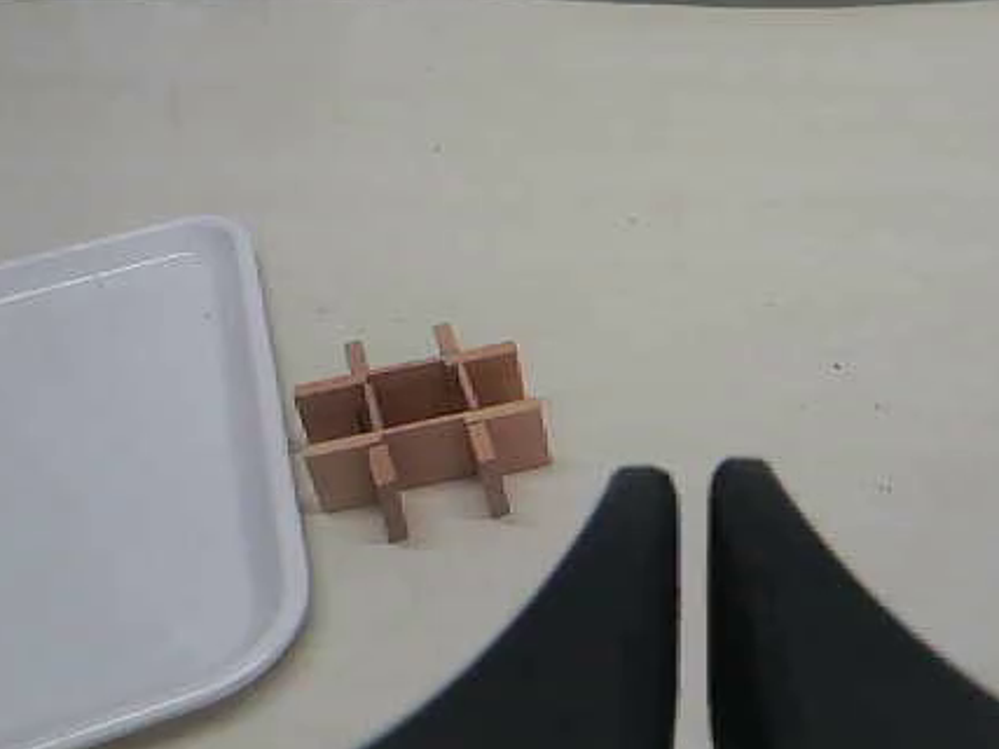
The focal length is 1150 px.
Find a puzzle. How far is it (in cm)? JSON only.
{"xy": [487, 441], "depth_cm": 36.4}
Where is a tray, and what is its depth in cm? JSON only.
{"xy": [106, 560], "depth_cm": 36.3}
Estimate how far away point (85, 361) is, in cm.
44.1
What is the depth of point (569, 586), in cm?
9.0
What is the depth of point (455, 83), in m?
0.621
